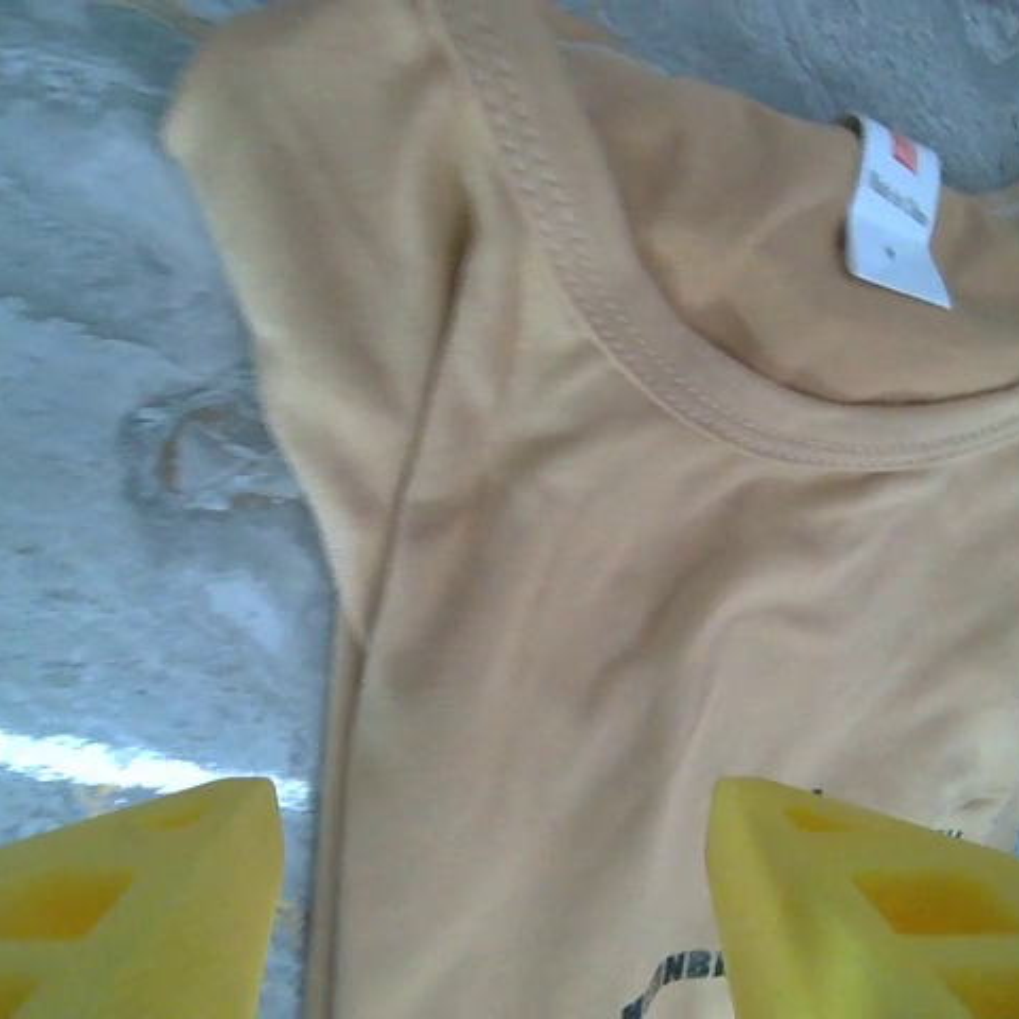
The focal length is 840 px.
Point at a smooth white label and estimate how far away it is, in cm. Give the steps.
Location: (896, 213)
Edges: (886, 128), (899, 291)
Size in the image = √((899 - 886)² + (291 - 128)²) = 164 px
Actual size ≈ 2.9 cm
Distance from the camera = focal length · actual size / size in the image = 840 · 2.9 / 164 = 14.9 cm
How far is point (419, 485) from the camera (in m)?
0.14
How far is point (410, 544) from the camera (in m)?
0.14
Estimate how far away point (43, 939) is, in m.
0.06
